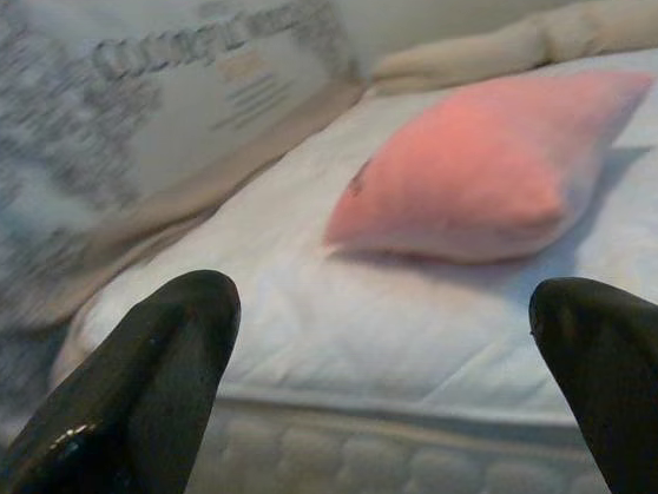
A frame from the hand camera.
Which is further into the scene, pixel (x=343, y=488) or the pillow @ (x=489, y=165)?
pixel (x=343, y=488)

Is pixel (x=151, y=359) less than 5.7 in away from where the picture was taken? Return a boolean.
True

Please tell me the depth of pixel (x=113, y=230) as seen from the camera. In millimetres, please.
769

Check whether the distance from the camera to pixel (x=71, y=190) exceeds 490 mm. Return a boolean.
True

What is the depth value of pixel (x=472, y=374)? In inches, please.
16.5

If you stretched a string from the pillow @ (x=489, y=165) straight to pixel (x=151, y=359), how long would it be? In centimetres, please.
40.1

